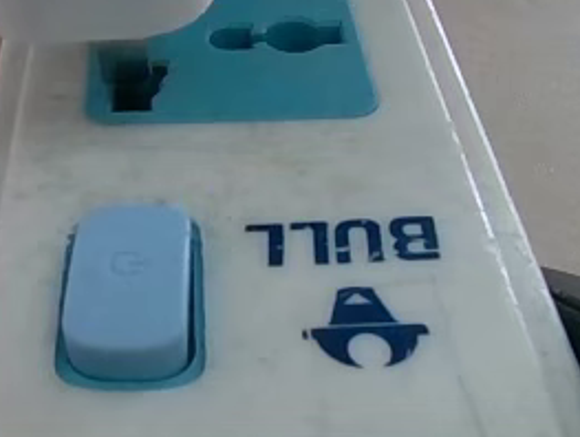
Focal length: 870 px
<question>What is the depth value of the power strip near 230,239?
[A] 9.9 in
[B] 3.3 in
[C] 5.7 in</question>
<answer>B</answer>
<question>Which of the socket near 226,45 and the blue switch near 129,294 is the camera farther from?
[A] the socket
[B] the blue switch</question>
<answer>A</answer>
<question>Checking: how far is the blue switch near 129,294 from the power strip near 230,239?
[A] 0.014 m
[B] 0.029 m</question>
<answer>A</answer>
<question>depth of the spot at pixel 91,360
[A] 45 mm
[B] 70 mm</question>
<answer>B</answer>
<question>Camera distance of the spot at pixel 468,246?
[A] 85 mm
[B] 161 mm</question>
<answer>A</answer>
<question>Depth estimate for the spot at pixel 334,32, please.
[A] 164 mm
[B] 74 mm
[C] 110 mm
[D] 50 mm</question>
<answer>C</answer>
